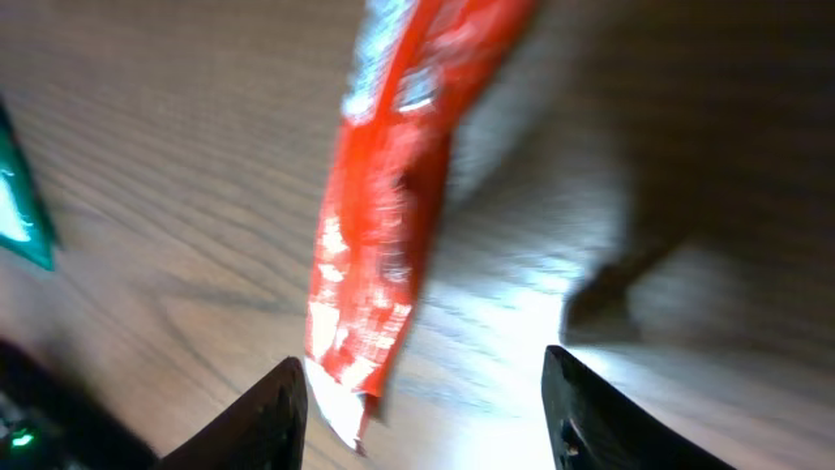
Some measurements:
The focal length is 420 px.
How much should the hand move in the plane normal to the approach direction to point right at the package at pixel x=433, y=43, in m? right 0.004 and up 0.070
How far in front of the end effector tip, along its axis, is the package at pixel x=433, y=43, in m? 0.020
